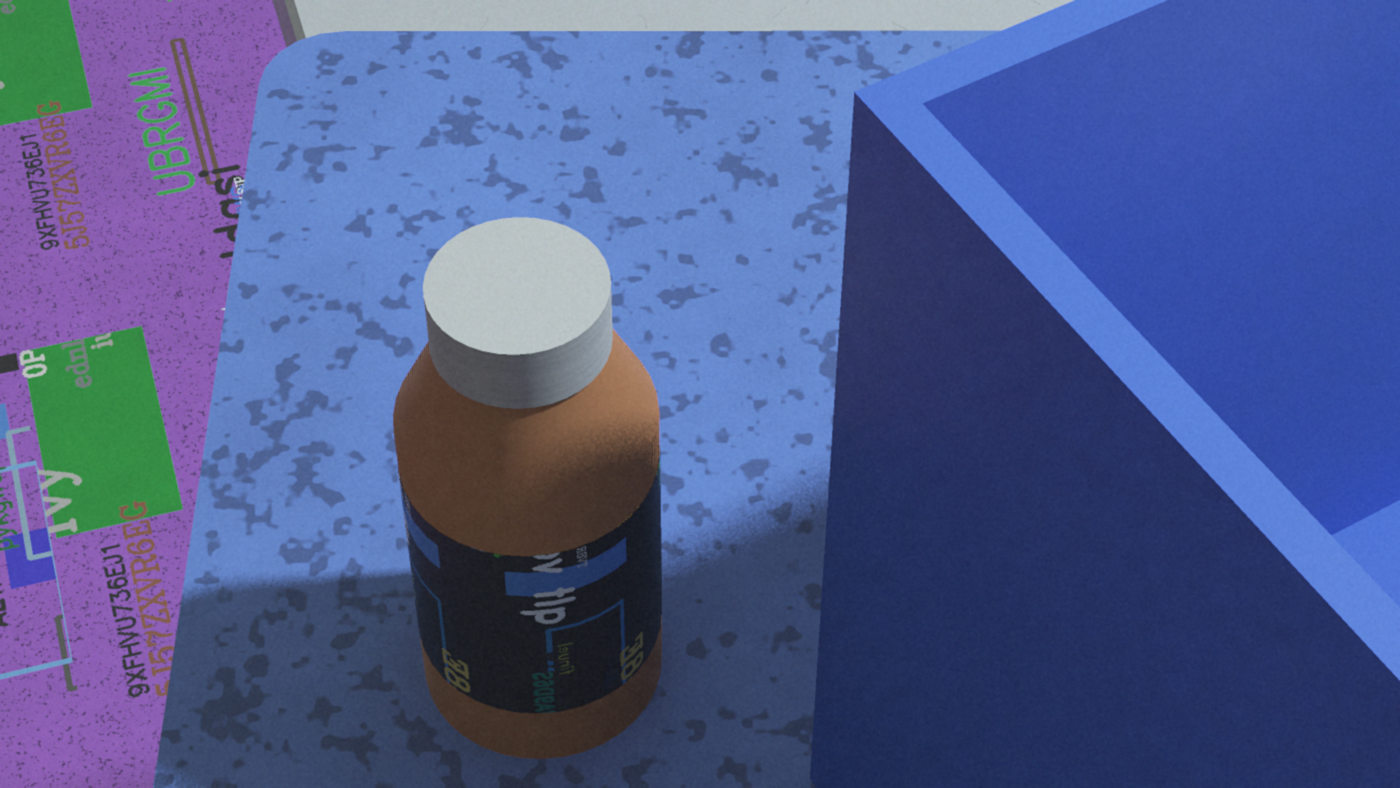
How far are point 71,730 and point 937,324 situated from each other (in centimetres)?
115.6

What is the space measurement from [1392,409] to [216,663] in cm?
22.6

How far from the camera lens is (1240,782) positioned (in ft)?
1.108

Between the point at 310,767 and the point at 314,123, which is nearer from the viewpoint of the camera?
the point at 310,767

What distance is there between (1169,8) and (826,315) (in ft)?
0.647

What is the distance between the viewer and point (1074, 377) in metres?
0.334

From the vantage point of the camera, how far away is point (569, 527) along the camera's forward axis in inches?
17.24

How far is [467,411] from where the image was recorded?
1.404 ft

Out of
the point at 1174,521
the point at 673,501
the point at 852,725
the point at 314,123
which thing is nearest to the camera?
the point at 1174,521

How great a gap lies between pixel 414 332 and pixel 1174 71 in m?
0.219

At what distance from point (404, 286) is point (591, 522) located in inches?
5.54

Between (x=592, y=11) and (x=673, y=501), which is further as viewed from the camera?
(x=592, y=11)

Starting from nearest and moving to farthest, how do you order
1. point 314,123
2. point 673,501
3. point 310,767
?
point 310,767, point 673,501, point 314,123

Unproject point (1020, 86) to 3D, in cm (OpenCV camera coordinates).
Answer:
(4.4, -4.2, 36.4)

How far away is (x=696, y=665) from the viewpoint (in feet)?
1.646

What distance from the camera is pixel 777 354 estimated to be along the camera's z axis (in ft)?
1.815

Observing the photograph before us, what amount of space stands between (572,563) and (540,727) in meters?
0.048

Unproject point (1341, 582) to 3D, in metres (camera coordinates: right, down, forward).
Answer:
(0.073, 0.022, 0.303)

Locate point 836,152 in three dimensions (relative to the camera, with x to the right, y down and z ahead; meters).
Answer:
(0.030, -0.054, 0.592)

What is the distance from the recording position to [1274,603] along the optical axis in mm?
312

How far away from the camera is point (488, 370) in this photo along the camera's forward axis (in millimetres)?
418

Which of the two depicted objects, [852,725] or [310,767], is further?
[310,767]

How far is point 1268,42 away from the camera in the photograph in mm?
390
